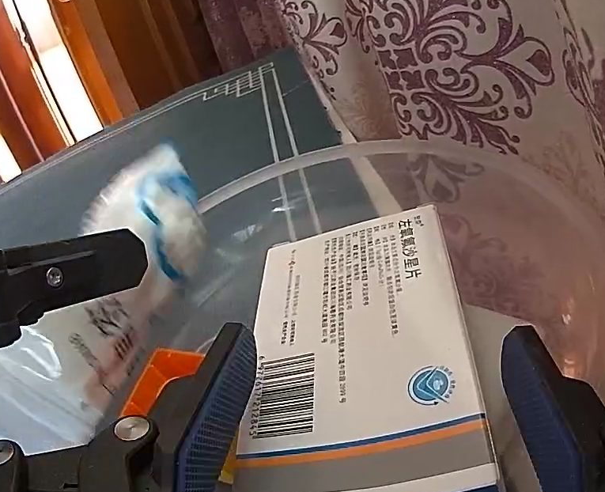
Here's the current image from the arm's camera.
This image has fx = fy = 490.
What's the depth to the surface at (x=266, y=301)?

0.153 m

From where this photo was taken, how far away is the surface at (x=220, y=81)?

0.544 m

Can you tell how far the surface at (x=319, y=444) is from the camera?

0.108 m

